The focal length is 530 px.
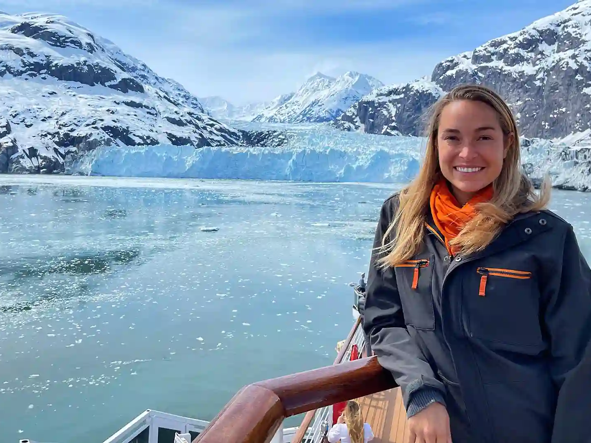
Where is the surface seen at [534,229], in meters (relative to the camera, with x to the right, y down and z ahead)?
(0.42, 0.01, 0.95)

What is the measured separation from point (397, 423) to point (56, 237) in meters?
13.9

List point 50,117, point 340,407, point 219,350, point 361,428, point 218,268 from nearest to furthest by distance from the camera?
1. point 361,428
2. point 340,407
3. point 219,350
4. point 218,268
5. point 50,117

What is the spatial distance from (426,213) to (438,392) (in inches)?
13.5

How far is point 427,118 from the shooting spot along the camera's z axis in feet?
3.89

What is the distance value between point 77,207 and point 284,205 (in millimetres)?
8900

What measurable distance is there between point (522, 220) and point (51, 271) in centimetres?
1105

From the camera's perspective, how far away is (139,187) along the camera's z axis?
33470mm

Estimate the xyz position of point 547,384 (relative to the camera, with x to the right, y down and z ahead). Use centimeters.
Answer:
(43, 28, 91)

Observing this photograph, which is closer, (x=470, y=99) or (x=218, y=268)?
(x=470, y=99)

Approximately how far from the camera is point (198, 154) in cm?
4008

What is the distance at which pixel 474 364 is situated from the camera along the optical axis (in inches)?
36.3

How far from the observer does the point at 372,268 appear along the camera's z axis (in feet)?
3.50

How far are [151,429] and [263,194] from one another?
2619 centimetres

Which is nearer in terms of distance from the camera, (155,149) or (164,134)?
(155,149)

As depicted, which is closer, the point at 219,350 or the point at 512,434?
the point at 512,434

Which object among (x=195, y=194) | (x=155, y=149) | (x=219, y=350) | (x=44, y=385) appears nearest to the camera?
(x=44, y=385)

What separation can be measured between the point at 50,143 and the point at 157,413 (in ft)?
180

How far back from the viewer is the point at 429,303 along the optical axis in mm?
964

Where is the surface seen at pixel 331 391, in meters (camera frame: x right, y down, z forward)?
(0.06, 0.29, 0.89)

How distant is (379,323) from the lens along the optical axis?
1.04m

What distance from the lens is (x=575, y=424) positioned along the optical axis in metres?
0.87

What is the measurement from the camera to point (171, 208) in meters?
22.5
